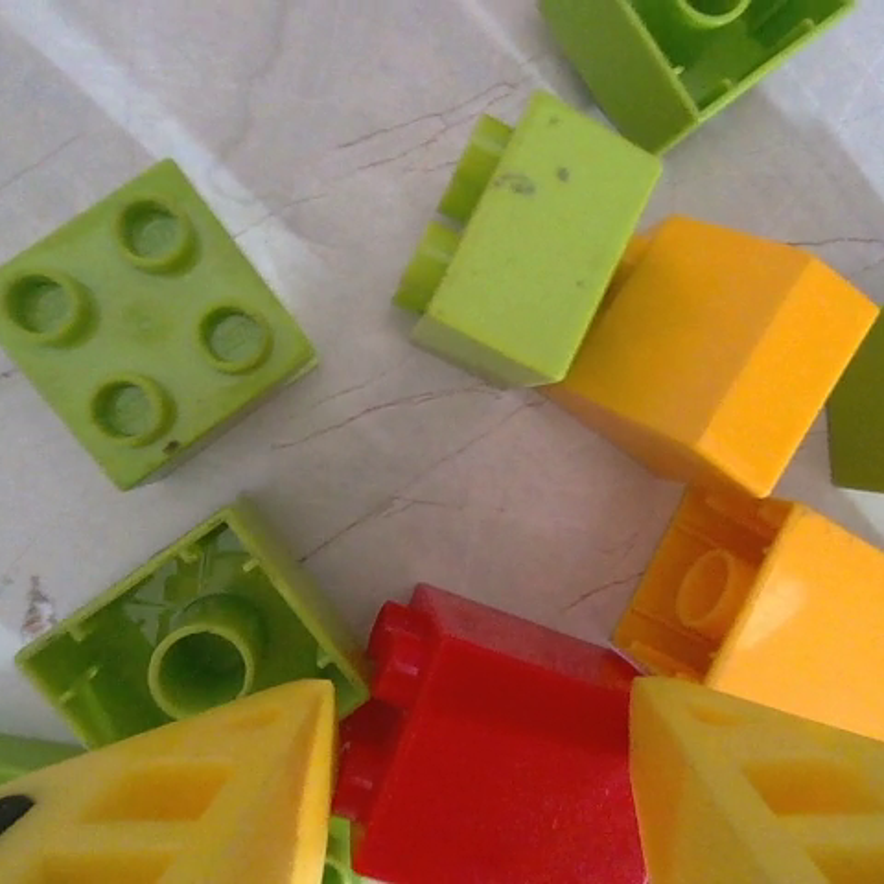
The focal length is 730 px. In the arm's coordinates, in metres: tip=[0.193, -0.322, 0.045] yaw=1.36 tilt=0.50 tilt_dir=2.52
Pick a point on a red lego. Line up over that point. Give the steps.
Red lego: pixel (483, 768)
Spot straight below the gripper: (481, 718)
Offset right in the image ≈ 0.000 m
Offset up in the image ≈ -0.005 m
Image right, in the arm's axes = (cos(yaw), sin(yaw)) = (cos(1.36), sin(1.36)) = (0.209, 0.978)
Image up, in the arm's axes = (-sin(yaw), cos(yaw)) = (-0.978, 0.209)
Move = offset right × image right + offset up × image up = 0.000 × (0.209, 0.978) + (-0.005) × (-0.978, 0.209) = (0.005, -0.001) m
Goal = tip + move = (0.193, -0.322) + (0.005, -0.001) = (0.198, -0.323) m
Distance to move = √(0.005² + (-0.001)²) = 0.005 m
Lined up before moving (within 0.02 m)? 0.005 < 0.02, so yes
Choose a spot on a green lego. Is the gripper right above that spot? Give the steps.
Green lego: pixel (137, 317)
Spot straight below the gripper: (481, 718)
Offset right in the image ≈ -0.042 m
Offset up in the image ≈ 0.052 m
Image right, in the arm's axes = (cos(yaw), sin(yaw)) = (cos(1.36), sin(1.36)) = (0.209, 0.978)
Image up, in the arm's axes = (-sin(yaw), cos(yaw)) = (-0.978, 0.209)
Move = offset right × image right + offset up × image up = -0.042 × (0.209, 0.978) + 0.052 × (-0.978, 0.209) = (-0.060, -0.030) m
Goal = tip + move = (0.193, -0.322) + (-0.060, -0.030) = (0.133, -0.352) m
Distance to move = √((-0.060)² + (-0.030)²) = 0.067 m
Lined up (within 0.02 m)? 0.067 ≥ 0.02, so no
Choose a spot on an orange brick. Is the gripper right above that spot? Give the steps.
Orange brick: pixel (763, 603)
Spot straight below the gripper: (481, 718)
Offset right in the image ≈ 0.038 m
Offset up in the image ≈ 0.013 m
Image right, in the arm's axes = (cos(yaw), sin(yaw)) = (cos(1.36), sin(1.36)) = (0.209, 0.978)
Image up, in the arm's axes = (-sin(yaw), cos(yaw)) = (-0.978, 0.209)
Move = offset right × image right + offset up × image up = 0.038 × (0.209, 0.978) + 0.013 × (-0.978, 0.209) = (-0.005, 0.040) m
Goal = tip + move = (0.193, -0.322) + (-0.005, 0.040) = (0.188, -0.282) m
Distance to move = √((-0.005)² + 0.040²) = 0.040 m
Lined up (within 0.02 m)? 0.040 ≥ 0.02, so no
